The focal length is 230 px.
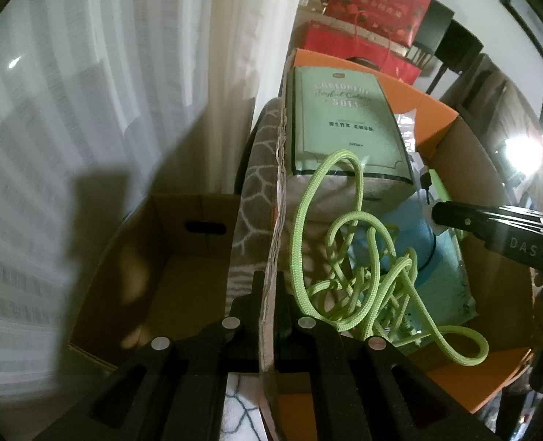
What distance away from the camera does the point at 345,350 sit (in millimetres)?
67

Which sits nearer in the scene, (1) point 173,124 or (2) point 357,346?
(2) point 357,346

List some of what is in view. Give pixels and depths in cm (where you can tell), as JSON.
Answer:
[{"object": "plain brown box", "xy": [182, 242]}, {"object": "white curtain", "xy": [86, 132], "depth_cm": 15.5}, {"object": "rope", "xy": [361, 271]}]

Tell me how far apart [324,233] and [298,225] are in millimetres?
98

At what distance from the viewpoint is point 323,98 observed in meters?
0.14

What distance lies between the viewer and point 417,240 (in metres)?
0.17

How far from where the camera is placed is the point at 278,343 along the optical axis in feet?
0.23

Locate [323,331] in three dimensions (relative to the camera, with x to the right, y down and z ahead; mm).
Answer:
(19, 39, 71)

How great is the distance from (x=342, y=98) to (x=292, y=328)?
0.493 feet

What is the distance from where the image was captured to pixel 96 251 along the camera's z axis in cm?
23.7

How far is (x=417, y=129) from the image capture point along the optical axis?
23.1 cm

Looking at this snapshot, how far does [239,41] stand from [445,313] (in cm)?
34.6

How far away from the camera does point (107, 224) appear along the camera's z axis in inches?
9.79

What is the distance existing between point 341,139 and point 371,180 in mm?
31

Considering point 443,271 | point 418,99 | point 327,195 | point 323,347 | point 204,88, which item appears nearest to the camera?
point 323,347

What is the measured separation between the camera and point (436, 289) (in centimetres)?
15.6

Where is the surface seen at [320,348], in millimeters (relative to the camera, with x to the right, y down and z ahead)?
(16, 41, 62)

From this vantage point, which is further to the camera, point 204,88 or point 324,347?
point 204,88
